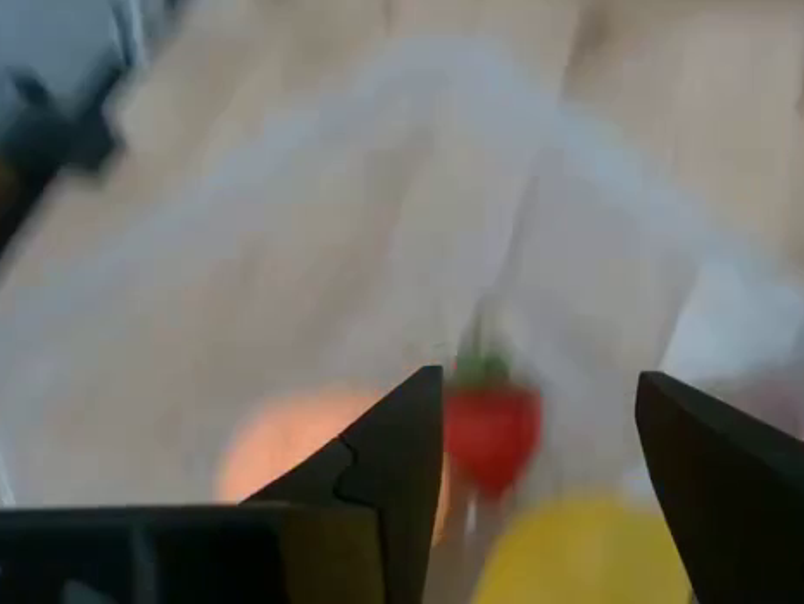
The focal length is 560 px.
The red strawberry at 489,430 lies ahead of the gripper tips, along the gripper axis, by 0.033 metres.
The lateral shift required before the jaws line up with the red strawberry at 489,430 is 0.008 metres to the left.
